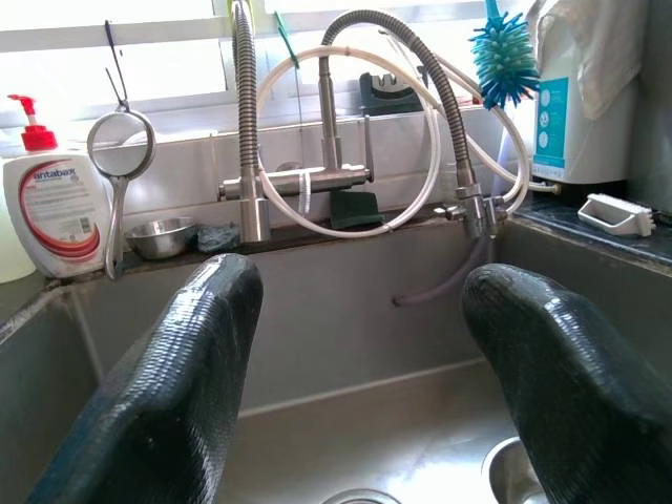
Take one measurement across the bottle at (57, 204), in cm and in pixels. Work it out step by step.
Actual span ≈ 18.7 cm
Endpoints: (27, 97), (78, 274)
Span in the image = √((78 − 27)² + (274 − 97)²) = 184 px
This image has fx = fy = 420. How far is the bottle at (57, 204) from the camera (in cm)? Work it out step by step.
Distance = focal length × actual span / span in the image = 420 × 18.7 / 184 = 42.7 cm
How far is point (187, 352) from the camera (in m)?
0.061
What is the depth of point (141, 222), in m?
0.506
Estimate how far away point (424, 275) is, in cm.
55.2
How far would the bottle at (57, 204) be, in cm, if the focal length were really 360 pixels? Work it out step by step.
Distance = focal length × actual span / span in the image = 360 × 18.7 / 184 = 36.6 cm
